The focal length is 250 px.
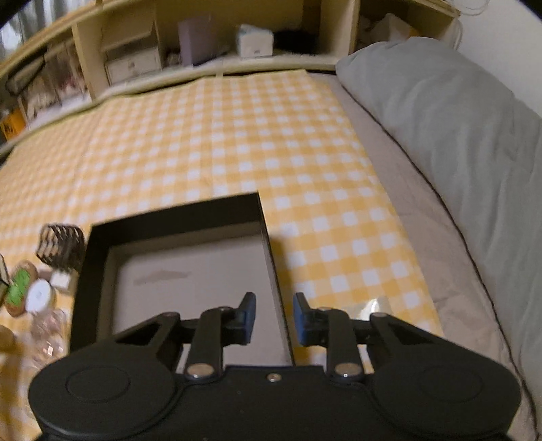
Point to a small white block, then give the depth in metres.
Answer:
(61, 280), 0.244 metres

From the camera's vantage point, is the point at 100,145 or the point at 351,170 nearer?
the point at 351,170

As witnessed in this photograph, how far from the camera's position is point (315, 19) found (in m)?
0.61

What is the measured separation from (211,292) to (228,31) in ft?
2.55

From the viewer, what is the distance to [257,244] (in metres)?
0.29

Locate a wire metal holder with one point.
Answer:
(61, 248)

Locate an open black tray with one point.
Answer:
(98, 271)

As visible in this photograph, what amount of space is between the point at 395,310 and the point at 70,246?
1.317 ft

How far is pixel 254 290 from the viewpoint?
0.26m

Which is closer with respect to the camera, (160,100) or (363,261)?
(363,261)

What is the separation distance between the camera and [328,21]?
55.4cm

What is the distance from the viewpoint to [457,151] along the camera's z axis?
285 mm

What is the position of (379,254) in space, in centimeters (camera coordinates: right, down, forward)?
(12.6, 2.4, 28.4)

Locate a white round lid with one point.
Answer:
(39, 295)

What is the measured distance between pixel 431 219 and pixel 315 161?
196mm

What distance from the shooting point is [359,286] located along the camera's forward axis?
0.26 meters

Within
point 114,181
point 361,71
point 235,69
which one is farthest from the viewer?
point 235,69

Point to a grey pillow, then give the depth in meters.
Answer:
(457, 136), 0.286 meters

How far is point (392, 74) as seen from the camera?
1.289ft

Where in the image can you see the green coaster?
(19,288)

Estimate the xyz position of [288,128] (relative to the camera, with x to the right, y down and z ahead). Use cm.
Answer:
(2.2, -18.7, 41.5)

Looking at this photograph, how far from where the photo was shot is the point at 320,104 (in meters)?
0.46

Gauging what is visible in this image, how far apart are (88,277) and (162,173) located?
8.08 inches
